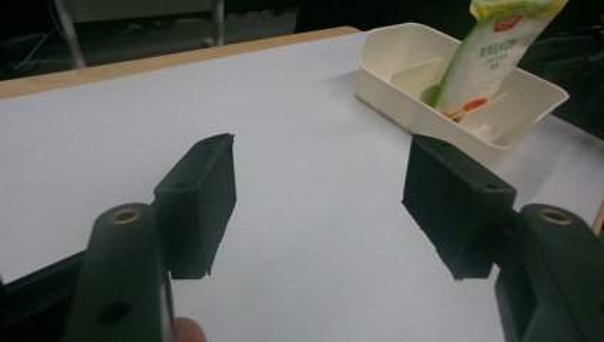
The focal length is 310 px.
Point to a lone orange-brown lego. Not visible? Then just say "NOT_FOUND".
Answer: NOT_FOUND
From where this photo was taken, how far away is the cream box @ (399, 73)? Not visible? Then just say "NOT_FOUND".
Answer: Around 41.5 centimetres
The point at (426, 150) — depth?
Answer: Around 9.7 centimetres
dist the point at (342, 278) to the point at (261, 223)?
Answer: Around 8.3 centimetres
